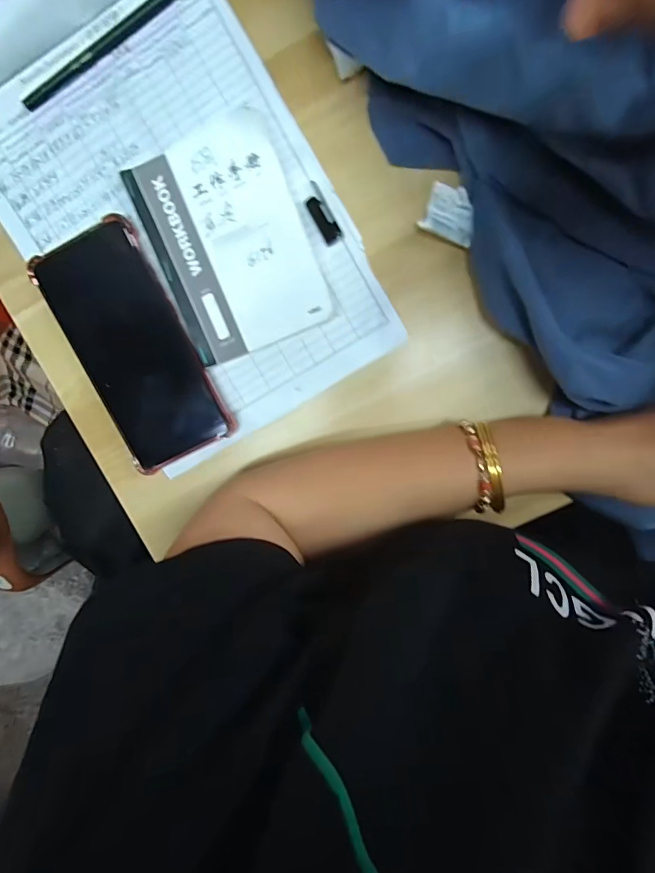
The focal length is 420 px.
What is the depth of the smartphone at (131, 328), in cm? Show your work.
Opposite edges: (74, 237), (189, 453)
Physical span across the view ~ 17.1 cm
Apparent span = sqrt((189 - 74)**2 + (453 - 237)**2) = 245 px
Distance from the camera = focal length * physical span / apparent span = 420 * 17.1 / 245 = 29.3 cm
